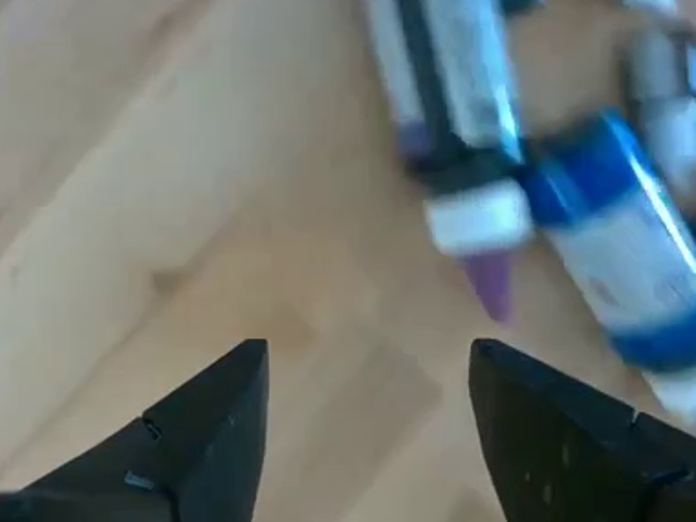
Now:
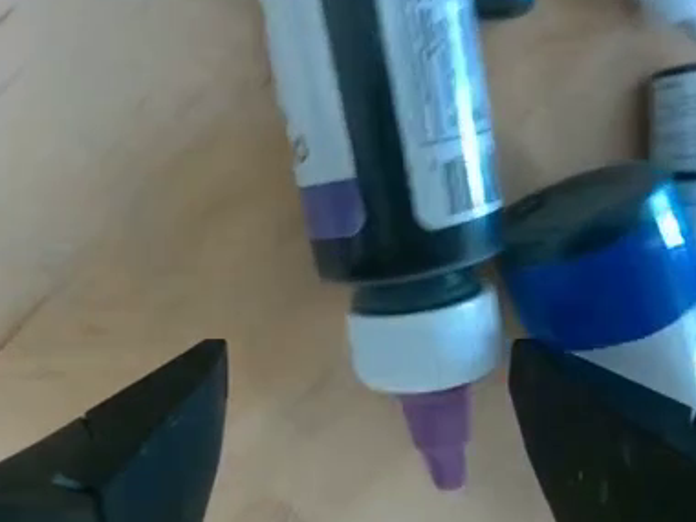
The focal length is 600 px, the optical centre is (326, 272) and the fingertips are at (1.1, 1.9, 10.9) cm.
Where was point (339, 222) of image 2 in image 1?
[416, 146]
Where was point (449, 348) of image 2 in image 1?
[491, 227]
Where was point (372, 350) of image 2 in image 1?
[443, 229]
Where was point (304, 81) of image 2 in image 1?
[392, 63]
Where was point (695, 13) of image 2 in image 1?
out of view
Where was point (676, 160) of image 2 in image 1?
[648, 101]
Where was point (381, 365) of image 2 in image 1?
[449, 239]
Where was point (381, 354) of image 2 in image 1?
[449, 232]
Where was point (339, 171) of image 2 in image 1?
[414, 116]
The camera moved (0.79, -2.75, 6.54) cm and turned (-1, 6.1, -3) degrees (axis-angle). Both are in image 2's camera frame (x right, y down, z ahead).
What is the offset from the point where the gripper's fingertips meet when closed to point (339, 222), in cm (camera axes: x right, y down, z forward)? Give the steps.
Match in image 1: (416, 146)
Lens distortion: small
With the camera's turn undone = (416, 146) rotated by (1, -6.1, 3) degrees = (358, 140)
Shift in y = 140 - 222 = -82 px
Pixels from centre = 140 - 272 = -132 px
Depth = (focal length × move down - pixels from centre × move ahead) / shift = (600 × (-2.75) - (-132) × 6.54) / (-82) = (-1650 - (-863.28)) / (-82) = -786.72 / (-82) = 9.6 cm
Right of the camera = (x - centre x) × depth / focal length = (339 - 326) × 9.6 / 600 = 0.2 cm
Down from the camera = (y - centre y) × depth / focal length = (222 - 272) × 9.6 / 600 = -0.8 cm
From the fingertips = (right, down, depth) - fingertips = (0.2, -0.8, 9.6) - (1.1, 1.9, 10.9) = (-0.9, -2.7, -1.3) cm
Between the fingers? no
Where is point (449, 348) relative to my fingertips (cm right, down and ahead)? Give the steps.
Match in image 1: (491, 227)
Lens distortion: small
With the camera's turn undone = (491, 227) rotated by (1, -6.1, 3) degrees = (427, 224)
Shift in y = 224 - 348 = -124 px
Pixels from centre = 224 - 272 = -48 px
Depth = (focal length × move down - pixels from centre × move ahead) / shift = (600 × (-2.75) - (-48) × 6.54) / (-124) = (-1650 - (-313.92)) / (-124) = -1336.08 / (-124) = 10.8 cm
Right of the camera = (x - centre x) × depth / focal length = (449 - 326) × 10.8 / 600 = 2.2 cm
Down from the camera = (y - centre y) × depth / focal length = (348 - 272) × 10.8 / 600 = 1.4 cm
From the fingertips = (right, down, depth) - fingertips = (2.2, 1.4, 10.8) - (1.1, 1.9, 10.9) = (1.1, -0.5, -0.1) cm
Between the fingers? yes
